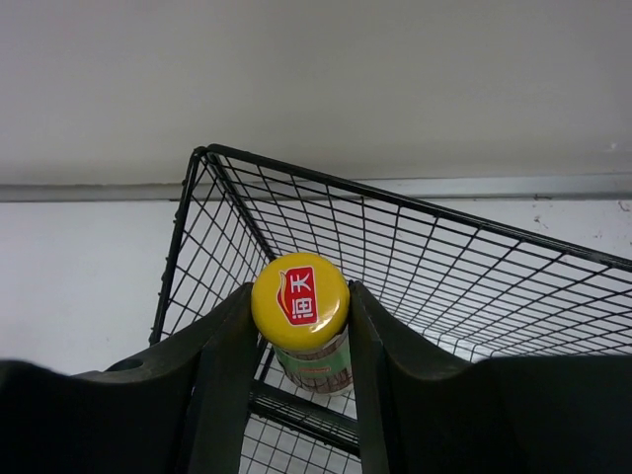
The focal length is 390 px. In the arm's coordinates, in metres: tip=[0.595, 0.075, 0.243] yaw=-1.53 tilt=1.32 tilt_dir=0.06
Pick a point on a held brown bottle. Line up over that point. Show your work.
Held brown bottle: pixel (316, 363)
Where the gripper would land: (304, 290)
Offset right in the picture ≈ 0.004 m
Offset up in the picture ≈ -0.027 m
Picture right, in the arm's axes = (cos(yaw), sin(yaw)) = (cos(-1.53), sin(-1.53)) = (0.041, -0.999)
Picture up, in the arm's axes = (-sin(yaw), cos(yaw)) = (0.999, 0.041)
Move = offset right · picture right + offset up · picture up = 0.004 · (0.041, -0.999) + (-0.027) · (0.999, 0.041) = (-0.027, -0.005) m
Target = tip + move = (0.595, 0.075) + (-0.027, -0.005) = (0.568, 0.070) m
Distance to move = √((-0.027)² + (-0.005)²) = 0.027 m
Lined up to begin with (within 0.02 m)? 0.027 ≥ 0.02, so no
